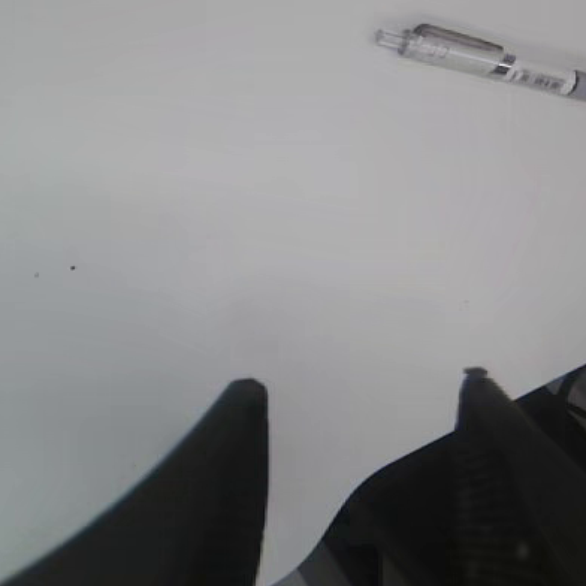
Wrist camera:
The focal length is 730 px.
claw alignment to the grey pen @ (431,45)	3 cm to the right; 4 cm up
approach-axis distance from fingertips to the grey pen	22 cm
